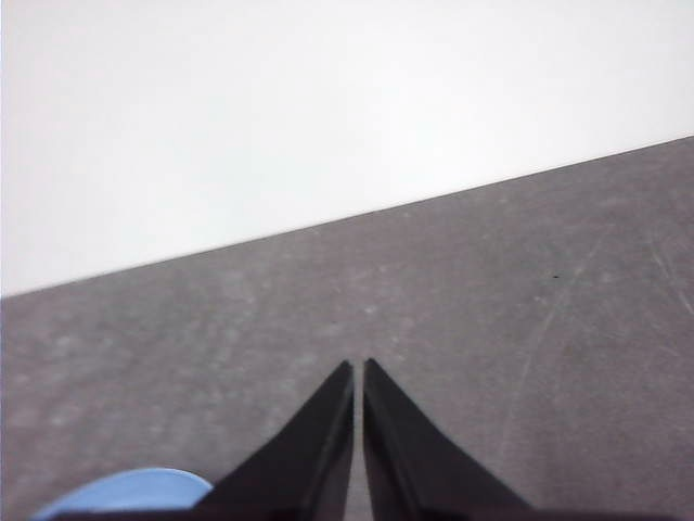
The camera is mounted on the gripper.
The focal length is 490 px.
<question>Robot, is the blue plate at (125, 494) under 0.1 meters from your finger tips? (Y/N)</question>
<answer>N</answer>
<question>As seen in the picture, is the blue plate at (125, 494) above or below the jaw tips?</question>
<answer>below</answer>
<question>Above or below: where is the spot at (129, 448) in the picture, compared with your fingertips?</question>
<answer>below</answer>
